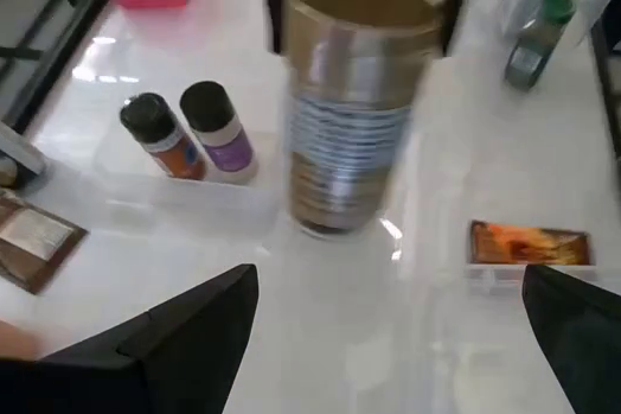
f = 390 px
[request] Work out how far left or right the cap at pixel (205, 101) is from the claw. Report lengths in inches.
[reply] About 6.0 in left, I think.
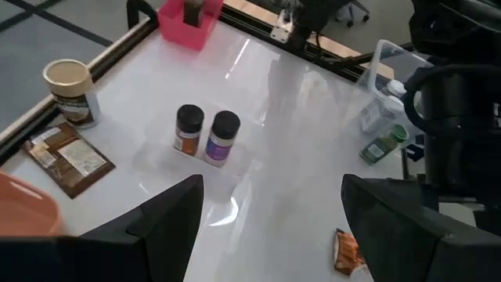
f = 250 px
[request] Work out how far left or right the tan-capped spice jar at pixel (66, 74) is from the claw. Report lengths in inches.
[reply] About 11.7 in left, I think.
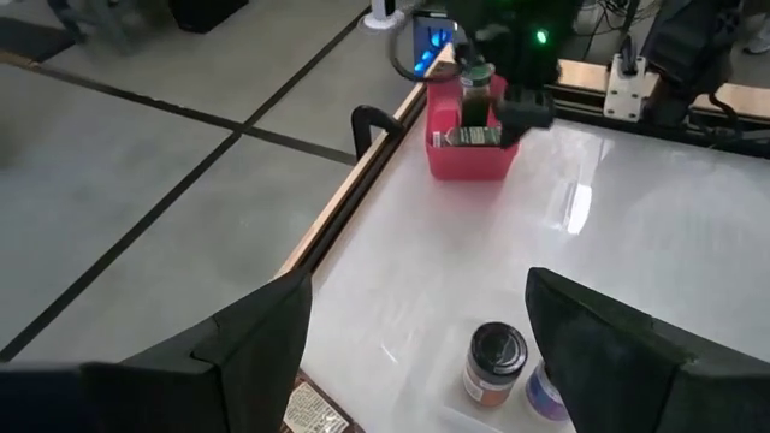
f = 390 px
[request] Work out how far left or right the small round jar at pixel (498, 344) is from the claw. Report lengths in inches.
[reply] About 3.0 in right, I think.
